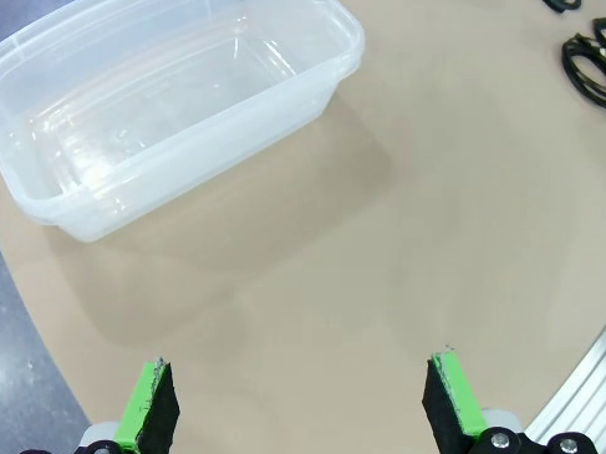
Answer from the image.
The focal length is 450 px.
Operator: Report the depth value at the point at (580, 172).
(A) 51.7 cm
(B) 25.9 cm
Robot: A
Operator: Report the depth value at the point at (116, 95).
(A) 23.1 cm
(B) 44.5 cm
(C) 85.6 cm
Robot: B
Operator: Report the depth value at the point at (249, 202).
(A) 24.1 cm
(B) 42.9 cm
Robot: B
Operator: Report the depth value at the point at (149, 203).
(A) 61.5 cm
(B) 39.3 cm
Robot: B
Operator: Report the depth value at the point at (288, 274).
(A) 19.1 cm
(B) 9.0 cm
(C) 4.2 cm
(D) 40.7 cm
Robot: D
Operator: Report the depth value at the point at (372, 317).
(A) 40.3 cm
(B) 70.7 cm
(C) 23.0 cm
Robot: A
